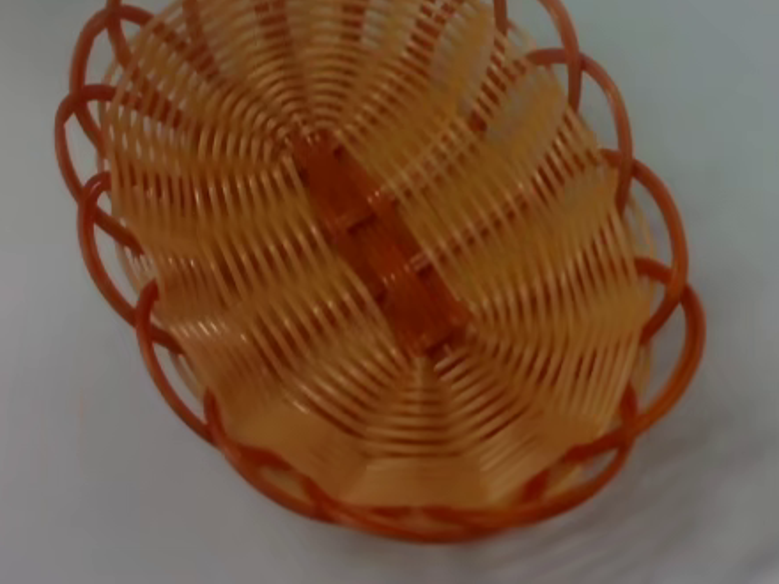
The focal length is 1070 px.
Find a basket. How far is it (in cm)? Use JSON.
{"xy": [406, 296], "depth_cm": 26.4}
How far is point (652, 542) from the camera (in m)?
0.237
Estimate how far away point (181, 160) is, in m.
0.275
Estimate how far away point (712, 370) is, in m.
0.257
